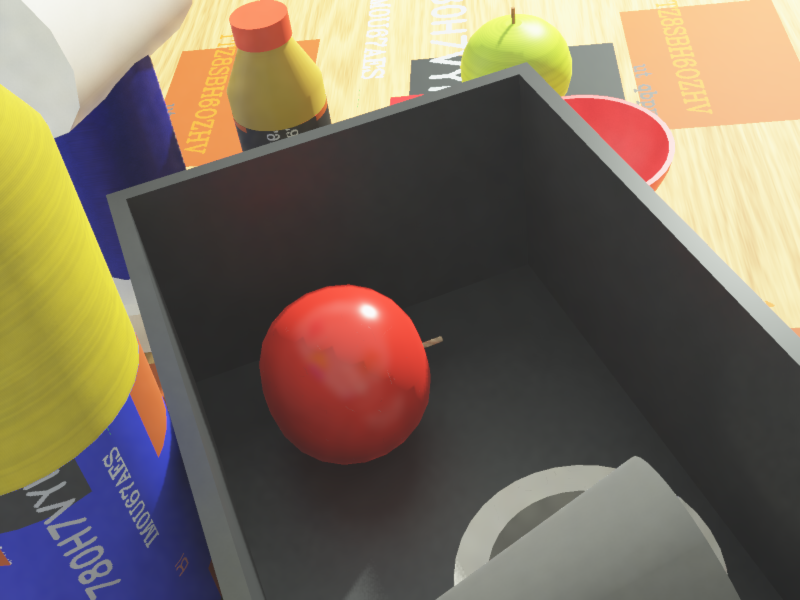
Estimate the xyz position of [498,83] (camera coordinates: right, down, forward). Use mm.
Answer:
(45, -99, 475)

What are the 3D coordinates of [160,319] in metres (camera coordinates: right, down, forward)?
(-0.089, 0.007, 0.384)

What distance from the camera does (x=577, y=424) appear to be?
473 millimetres

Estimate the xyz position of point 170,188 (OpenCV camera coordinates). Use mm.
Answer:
(-99, -48, 447)

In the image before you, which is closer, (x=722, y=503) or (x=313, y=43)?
(x=722, y=503)

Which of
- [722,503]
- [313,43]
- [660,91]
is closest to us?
[722,503]

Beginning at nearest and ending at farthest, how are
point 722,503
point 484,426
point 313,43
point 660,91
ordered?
point 722,503
point 484,426
point 660,91
point 313,43

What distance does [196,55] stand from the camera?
2.528 ft

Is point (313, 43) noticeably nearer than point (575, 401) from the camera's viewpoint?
No

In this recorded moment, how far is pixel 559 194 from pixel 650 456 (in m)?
0.12

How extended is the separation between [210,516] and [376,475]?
0.16 meters

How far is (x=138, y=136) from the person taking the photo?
48.8 centimetres

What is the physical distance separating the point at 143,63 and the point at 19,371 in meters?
0.25

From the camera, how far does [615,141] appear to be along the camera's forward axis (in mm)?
607

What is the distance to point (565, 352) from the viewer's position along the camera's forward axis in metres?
0.51

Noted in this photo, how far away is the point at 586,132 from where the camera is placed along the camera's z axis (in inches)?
17.20

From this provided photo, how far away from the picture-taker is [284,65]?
0.53 metres

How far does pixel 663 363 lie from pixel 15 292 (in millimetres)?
271

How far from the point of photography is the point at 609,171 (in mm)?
419

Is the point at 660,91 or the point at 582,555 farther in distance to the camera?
the point at 660,91

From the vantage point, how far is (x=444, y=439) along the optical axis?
0.48 m

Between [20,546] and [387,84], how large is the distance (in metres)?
0.47

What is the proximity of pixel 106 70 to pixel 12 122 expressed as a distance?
0.20 metres
